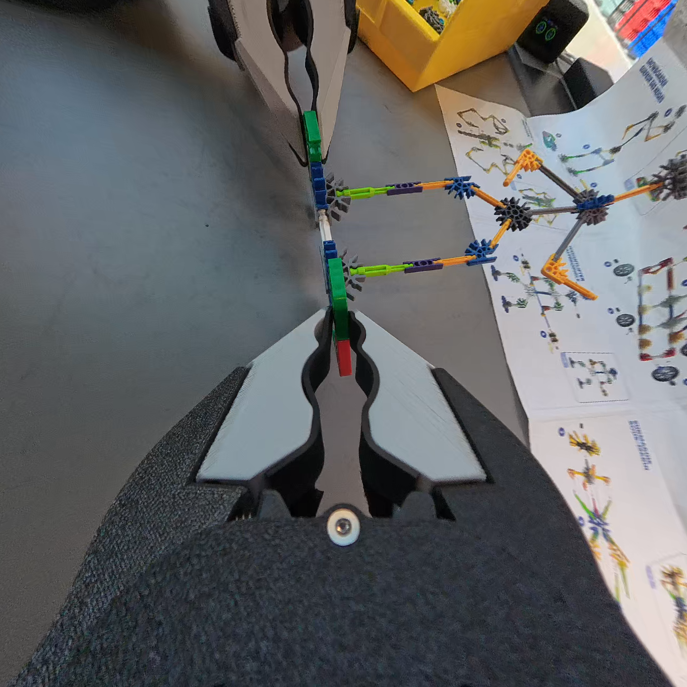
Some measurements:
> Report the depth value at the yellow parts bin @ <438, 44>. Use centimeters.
25.8 cm
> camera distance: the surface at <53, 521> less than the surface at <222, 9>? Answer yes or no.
Yes
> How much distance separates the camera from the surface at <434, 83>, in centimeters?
32.9 cm
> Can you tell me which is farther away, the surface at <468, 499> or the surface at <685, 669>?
The surface at <685, 669>
